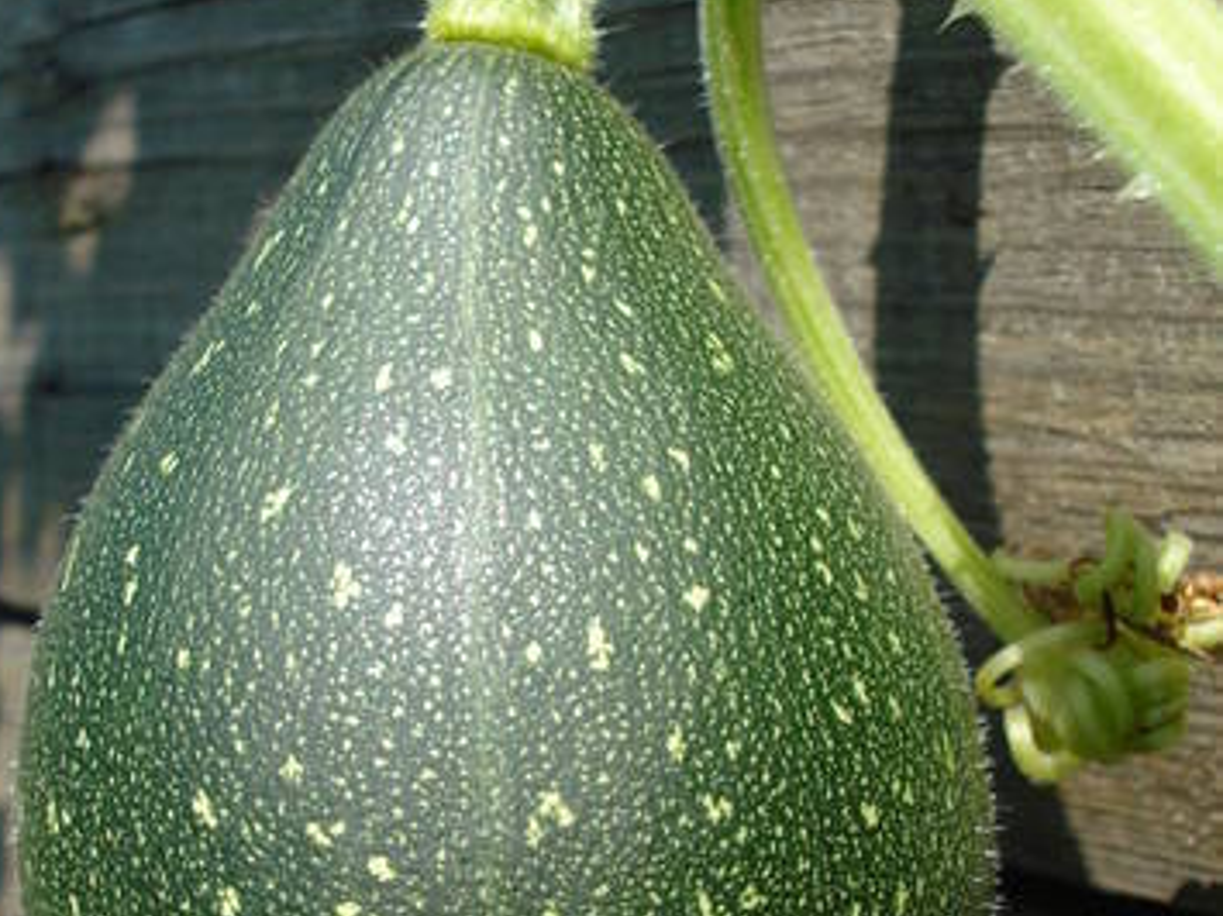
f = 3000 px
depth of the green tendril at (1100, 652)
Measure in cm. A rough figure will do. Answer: 27 cm.
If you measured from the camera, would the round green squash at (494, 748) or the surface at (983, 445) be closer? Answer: The round green squash at (494, 748).
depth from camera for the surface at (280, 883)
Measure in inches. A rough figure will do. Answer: 10 in.
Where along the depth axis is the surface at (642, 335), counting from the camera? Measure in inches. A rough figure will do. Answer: 10 in.
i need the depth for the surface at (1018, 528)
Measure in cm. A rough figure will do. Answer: 31 cm.
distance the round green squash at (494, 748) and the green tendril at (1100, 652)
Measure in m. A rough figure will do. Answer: 0.06 m.
